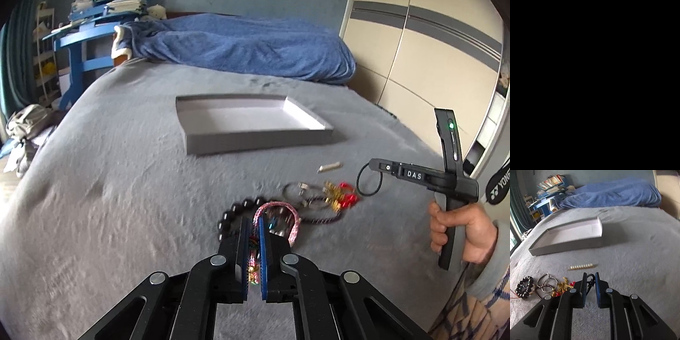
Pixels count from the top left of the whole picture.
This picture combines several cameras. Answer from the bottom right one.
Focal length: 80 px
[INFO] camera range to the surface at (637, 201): 596 mm
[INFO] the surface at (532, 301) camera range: 131 mm
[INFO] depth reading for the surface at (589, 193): 766 mm
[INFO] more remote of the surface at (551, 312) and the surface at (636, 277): The surface at (636, 277)
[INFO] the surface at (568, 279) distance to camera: 176 mm
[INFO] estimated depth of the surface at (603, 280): 163 mm
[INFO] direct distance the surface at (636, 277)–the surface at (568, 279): 154 mm
